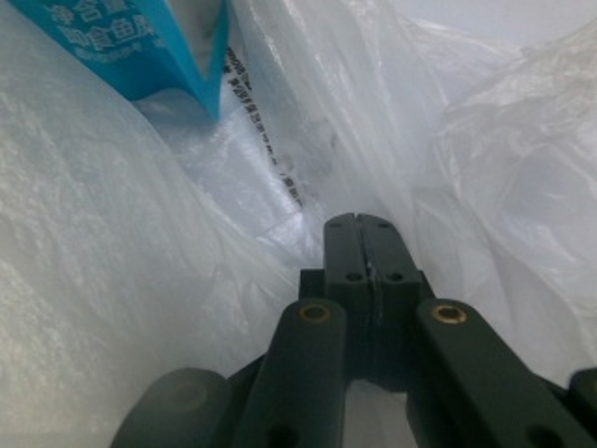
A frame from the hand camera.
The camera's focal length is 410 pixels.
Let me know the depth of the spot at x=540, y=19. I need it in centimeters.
It's roughly 14.8 centimeters from the lens.

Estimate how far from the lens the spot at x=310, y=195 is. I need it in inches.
The spot at x=310, y=195 sits about 4.2 inches away.

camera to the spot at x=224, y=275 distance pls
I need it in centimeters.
The spot at x=224, y=275 sits about 9.7 centimeters away.

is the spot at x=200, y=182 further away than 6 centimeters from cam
yes

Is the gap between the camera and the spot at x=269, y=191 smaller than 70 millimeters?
no

